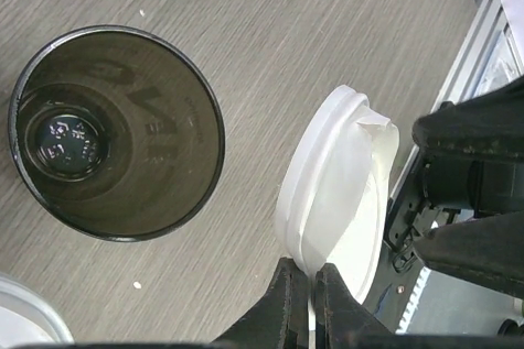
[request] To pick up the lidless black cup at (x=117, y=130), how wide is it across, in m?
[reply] Best guess: 0.087 m.
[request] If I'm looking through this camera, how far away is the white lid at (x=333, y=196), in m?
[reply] About 0.130 m.
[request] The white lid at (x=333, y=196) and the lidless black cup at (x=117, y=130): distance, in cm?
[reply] Somewhere around 18.7 cm.
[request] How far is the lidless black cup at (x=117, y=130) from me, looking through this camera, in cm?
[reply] I'd say 26.1 cm.
